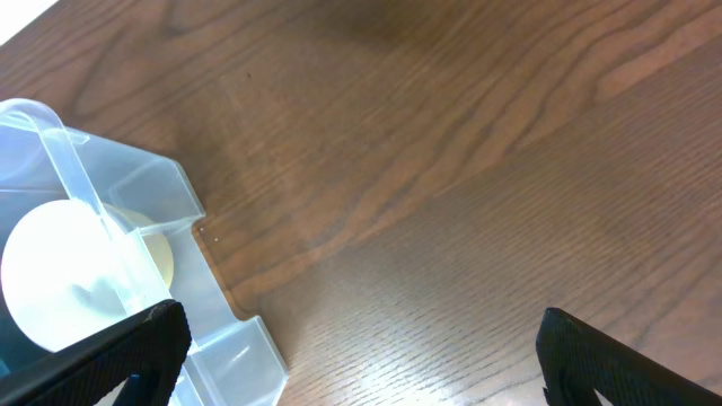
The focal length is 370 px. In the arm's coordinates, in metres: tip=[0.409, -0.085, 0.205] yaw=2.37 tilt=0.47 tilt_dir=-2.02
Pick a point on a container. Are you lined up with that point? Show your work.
Container: pixel (61, 164)
Going straight down, the gripper lands at: (399, 246)
Offset right in the picture ~ -0.187 m
Offset up in the picture ~ 0.057 m
Picture right, in the arm's axes = (cos(yaw), sin(yaw)) = (cos(2.37), sin(2.37)) = (-0.717, 0.697)
Picture up, in the arm's axes = (-sin(yaw), cos(yaw)) = (-0.697, -0.717)
Move = offset right * picture right + offset up * picture up = -0.187 * (-0.717, 0.697) + 0.057 * (-0.697, -0.717) = (0.094, -0.171) m
Target = tip + move = (0.409, -0.085) + (0.094, -0.171) = (0.503, -0.256) m
Length of the move = sqrt(0.094**2 + (-0.171)**2) = 0.195 m
Lined up (within 0.02 m)? 0.195 >= 0.02, so no
